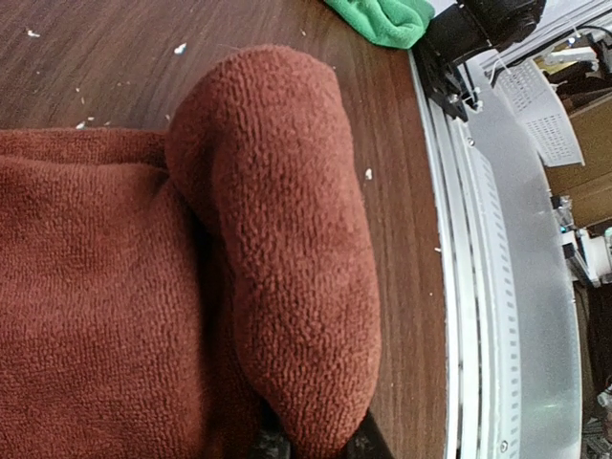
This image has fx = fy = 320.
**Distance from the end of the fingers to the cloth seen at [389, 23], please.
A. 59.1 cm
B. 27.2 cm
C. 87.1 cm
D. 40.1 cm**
B

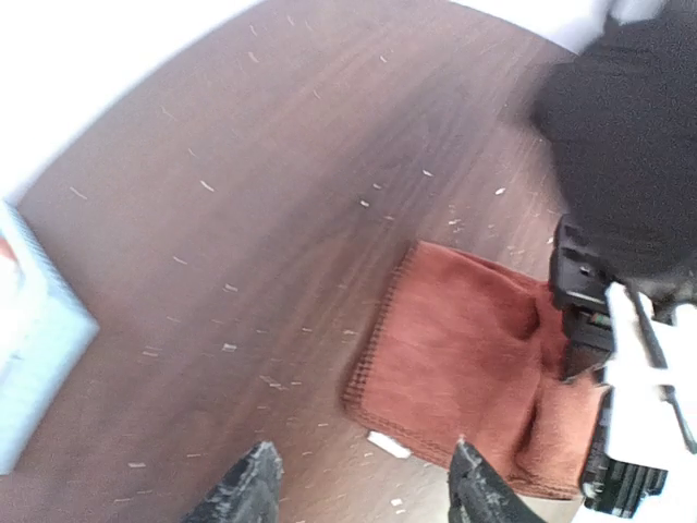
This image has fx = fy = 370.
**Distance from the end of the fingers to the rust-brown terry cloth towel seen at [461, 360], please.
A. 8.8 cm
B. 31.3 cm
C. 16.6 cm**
C

